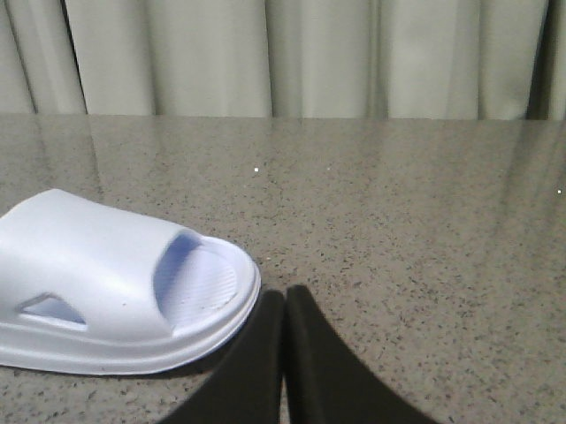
The range from the camera to the spot at (114,204) is 36.2 centimetres.
The camera is separated from the spot at (521,321) by 23.5 centimetres.
The spot at (478,102) lies at a distance from the spot at (114,204) of about 50.2 centimetres.
